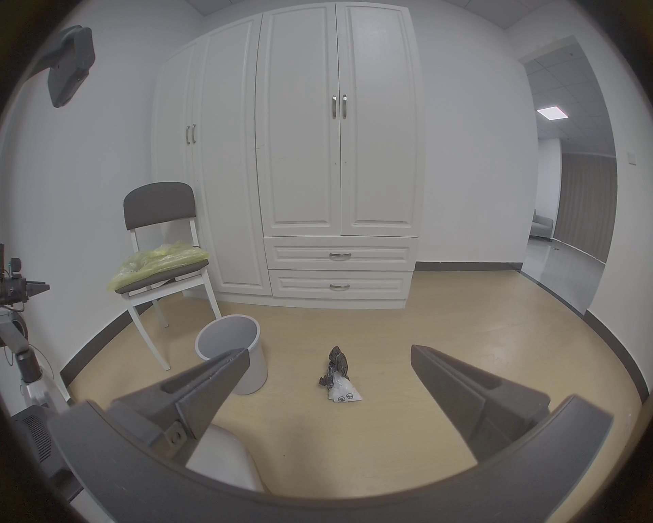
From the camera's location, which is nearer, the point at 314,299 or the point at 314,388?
the point at 314,388

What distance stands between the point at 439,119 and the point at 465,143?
290mm

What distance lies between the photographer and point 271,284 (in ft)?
3.268

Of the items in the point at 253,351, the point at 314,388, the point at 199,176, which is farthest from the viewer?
the point at 199,176

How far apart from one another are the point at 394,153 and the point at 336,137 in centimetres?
26.4

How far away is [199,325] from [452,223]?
2.000 m

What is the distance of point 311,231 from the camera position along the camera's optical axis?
2.809 feet

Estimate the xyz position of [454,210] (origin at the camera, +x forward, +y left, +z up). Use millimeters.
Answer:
(1262, -1079, 429)

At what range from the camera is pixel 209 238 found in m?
0.912

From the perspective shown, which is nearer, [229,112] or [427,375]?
[427,375]

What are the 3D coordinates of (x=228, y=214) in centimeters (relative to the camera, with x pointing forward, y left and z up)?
(84.9, 52.0, 25.4)

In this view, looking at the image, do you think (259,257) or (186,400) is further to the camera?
(259,257)

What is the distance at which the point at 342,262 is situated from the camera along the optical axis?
35.47 inches

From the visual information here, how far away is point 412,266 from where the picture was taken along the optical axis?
877 mm

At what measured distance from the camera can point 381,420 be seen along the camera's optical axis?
0.444 metres

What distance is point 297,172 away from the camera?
0.753m

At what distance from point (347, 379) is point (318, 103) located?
111.7 centimetres

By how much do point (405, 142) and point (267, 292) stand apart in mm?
1073

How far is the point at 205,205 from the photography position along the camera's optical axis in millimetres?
837

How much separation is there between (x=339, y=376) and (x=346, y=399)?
8.5cm

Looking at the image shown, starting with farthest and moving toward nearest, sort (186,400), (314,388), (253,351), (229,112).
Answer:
(229,112) → (314,388) → (253,351) → (186,400)

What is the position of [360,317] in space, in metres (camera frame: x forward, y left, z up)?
(0.958, -0.190, -0.311)

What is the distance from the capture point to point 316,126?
666mm
